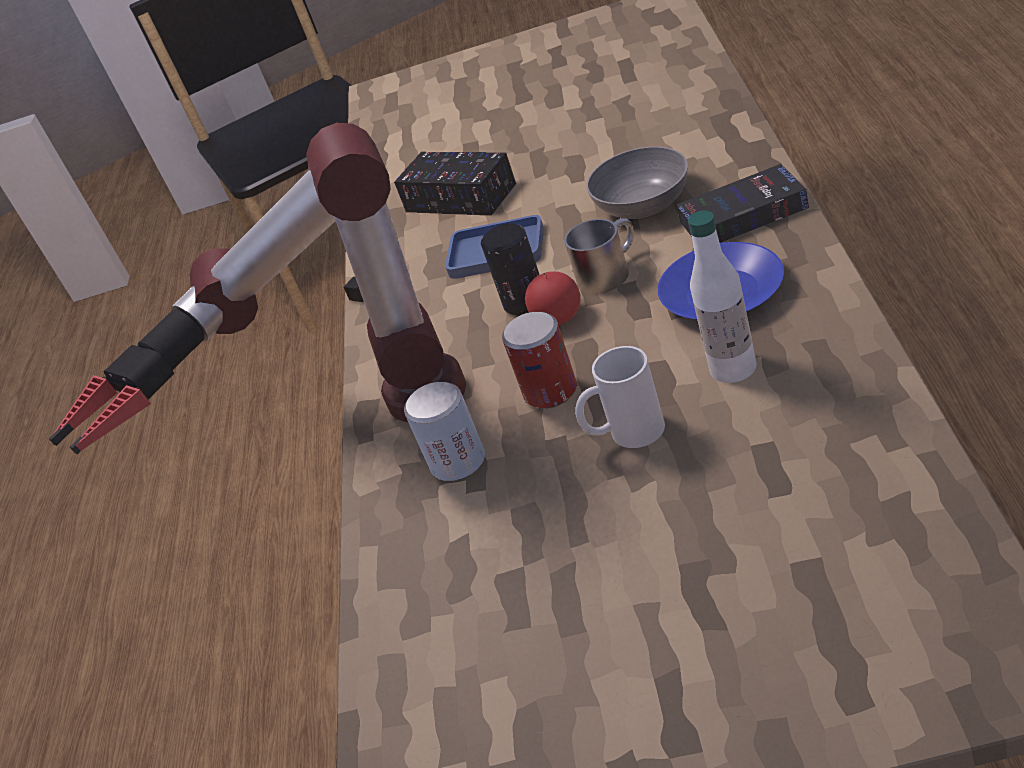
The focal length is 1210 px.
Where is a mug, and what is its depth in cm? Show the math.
Location: (624, 398)
Edge pixels: (602, 353), (628, 447)
Span in the image = √((628 - 602)² + (447 - 353)²) = 98 px
True span ≈ 12.0 cm
Distance from the camera = focal length · true span / span in the image = 1210 · 12.0 / 98 = 148.2 cm
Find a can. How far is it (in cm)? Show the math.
Location: (539, 359)
Edge pixels: (524, 314), (554, 406)
Span in the image = √((554 - 524)² + (406 - 314)²) = 97 px
True span ≈ 12.6 cm
Distance from the camera = focal length · true span / span in the image = 1210 · 12.6 / 97 = 157.2 cm
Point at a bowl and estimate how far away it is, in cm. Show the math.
Location: (638, 182)
Edge pixels: (590, 197), (687, 169)
Span in the image = √((687 - 590)² + (197 - 169)²) = 101 px
True span ≈ 15.6 cm
Distance from the camera = focal length · true span / span in the image = 1210 · 15.6 / 101 = 186.9 cm
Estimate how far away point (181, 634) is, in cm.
252.4
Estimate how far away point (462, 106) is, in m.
2.342
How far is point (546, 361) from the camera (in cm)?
153.8
